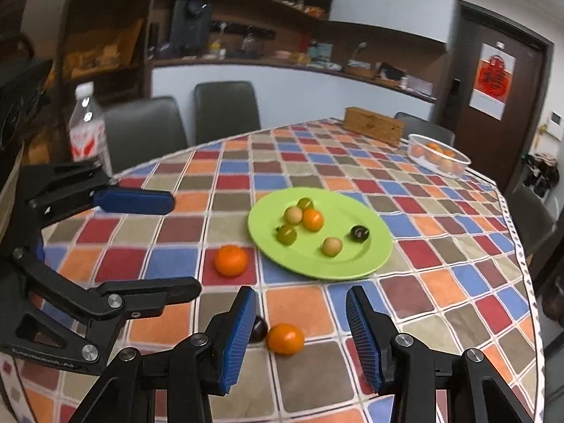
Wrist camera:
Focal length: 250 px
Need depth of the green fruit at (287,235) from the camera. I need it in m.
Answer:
It's roughly 0.340 meters from the lens.
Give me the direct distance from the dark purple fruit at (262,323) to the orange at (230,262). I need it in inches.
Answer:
About 3.3 inches.
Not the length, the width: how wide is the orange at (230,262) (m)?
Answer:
0.039 meters, roughly.
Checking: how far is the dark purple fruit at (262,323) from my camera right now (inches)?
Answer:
Approximately 9.0 inches.
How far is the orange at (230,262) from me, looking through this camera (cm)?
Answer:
Its depth is about 28.0 centimeters.
